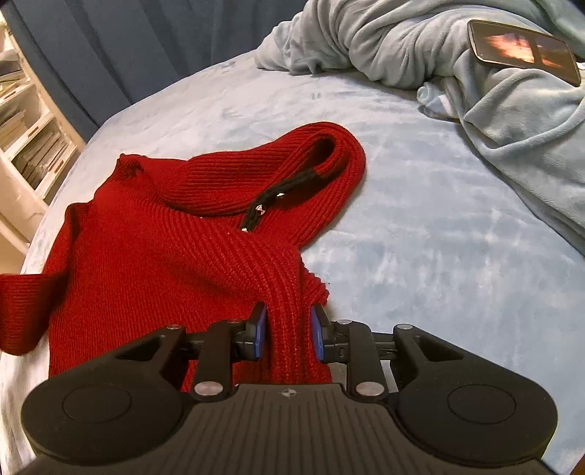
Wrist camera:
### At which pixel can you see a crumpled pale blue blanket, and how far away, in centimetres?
(x=494, y=73), 20.8 centimeters

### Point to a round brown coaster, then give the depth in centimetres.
Not in this picture.

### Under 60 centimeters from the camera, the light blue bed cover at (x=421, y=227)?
Yep.

